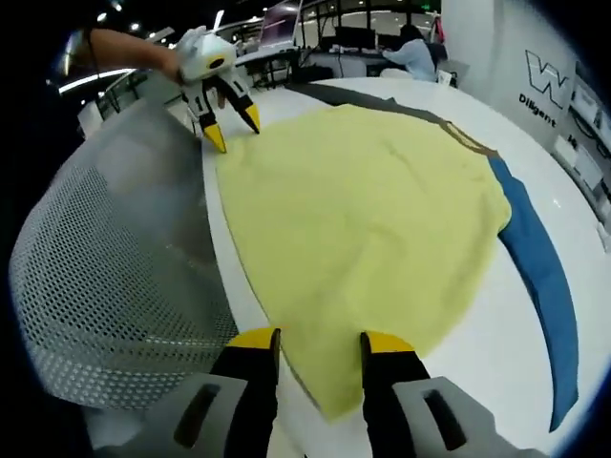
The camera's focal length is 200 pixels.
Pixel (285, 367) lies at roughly 11 centimetres from the camera.
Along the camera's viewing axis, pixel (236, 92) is 23 centimetres out.
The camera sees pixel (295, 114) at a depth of 33 centimetres.
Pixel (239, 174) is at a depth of 23 centimetres.
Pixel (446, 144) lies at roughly 24 centimetres from the camera.
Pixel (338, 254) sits 16 centimetres from the camera.
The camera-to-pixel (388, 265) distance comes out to 15 centimetres.
